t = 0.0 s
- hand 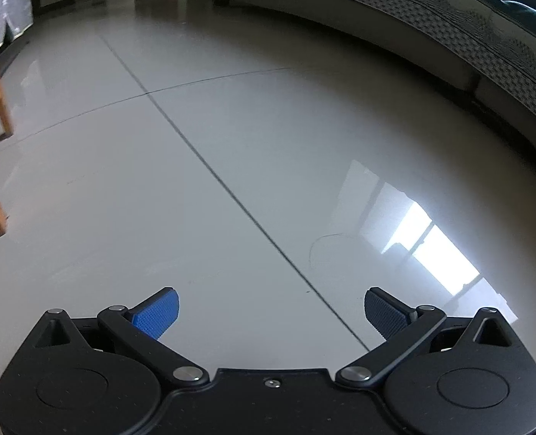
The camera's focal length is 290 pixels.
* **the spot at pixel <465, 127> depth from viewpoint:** 49.4 cm
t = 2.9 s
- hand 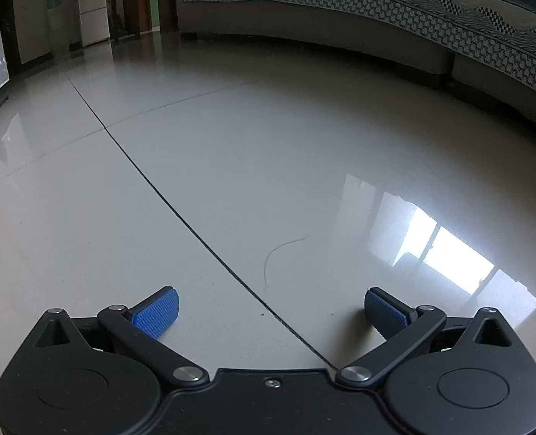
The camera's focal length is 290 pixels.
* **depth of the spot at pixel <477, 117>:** 46.4 cm
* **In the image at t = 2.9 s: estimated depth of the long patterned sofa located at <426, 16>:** 45.7 cm
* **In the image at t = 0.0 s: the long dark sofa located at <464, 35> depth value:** 45.2 cm
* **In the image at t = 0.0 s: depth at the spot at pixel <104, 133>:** 30.7 cm
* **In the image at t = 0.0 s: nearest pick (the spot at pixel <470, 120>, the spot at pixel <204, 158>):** The spot at pixel <204, 158>
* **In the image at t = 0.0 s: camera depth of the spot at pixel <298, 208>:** 26.0 cm
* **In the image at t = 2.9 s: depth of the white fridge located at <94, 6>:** 250.5 cm
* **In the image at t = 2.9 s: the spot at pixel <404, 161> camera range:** 29.2 cm
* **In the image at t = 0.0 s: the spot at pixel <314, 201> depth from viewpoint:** 26.9 cm
